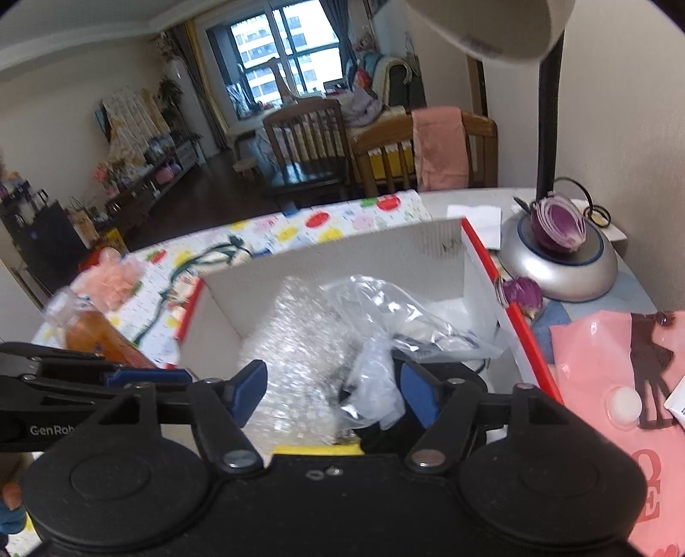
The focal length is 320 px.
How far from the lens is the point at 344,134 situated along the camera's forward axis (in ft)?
5.32

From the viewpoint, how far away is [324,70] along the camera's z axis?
12.695ft

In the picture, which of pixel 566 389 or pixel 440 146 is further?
pixel 440 146

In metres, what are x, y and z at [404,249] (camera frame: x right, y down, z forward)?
(0.066, -0.043, 0.309)

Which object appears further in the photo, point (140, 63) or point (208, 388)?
point (140, 63)

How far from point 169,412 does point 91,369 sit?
14.6cm

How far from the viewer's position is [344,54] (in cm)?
359.6

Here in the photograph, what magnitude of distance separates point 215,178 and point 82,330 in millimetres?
3744

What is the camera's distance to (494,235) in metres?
0.41

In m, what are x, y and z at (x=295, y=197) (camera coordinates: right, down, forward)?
(-0.214, -0.487, 1.561)

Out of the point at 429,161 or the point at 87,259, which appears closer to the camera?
the point at 429,161

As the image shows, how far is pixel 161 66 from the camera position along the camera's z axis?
3.31 m

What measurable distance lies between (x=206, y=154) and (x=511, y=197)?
4.87 metres

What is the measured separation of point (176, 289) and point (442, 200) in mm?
458

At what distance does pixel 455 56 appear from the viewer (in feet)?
4.61

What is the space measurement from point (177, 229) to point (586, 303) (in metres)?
3.06

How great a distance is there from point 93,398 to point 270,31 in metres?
5.15

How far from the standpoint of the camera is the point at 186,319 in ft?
0.92

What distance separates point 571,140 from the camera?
1.450ft

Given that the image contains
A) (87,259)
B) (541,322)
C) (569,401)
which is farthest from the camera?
(87,259)

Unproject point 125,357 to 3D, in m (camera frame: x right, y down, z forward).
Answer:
(-0.225, 0.067, 0.280)

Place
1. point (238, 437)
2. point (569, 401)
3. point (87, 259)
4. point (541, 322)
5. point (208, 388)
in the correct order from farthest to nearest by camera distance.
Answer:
point (87, 259), point (541, 322), point (569, 401), point (208, 388), point (238, 437)

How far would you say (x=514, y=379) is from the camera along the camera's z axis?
0.20 metres
